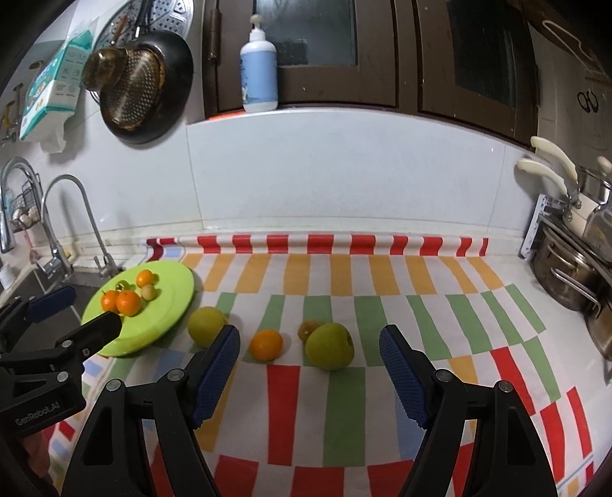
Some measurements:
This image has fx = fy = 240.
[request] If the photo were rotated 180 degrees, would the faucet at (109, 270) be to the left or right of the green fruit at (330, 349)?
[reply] Right
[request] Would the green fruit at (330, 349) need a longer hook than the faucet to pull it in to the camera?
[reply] No
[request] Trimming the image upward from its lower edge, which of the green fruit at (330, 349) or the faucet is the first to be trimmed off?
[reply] The green fruit
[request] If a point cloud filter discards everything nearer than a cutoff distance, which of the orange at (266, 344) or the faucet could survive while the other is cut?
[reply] The faucet
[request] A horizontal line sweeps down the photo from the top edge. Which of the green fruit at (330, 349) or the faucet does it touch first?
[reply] The faucet
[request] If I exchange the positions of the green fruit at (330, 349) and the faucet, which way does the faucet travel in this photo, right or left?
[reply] Right
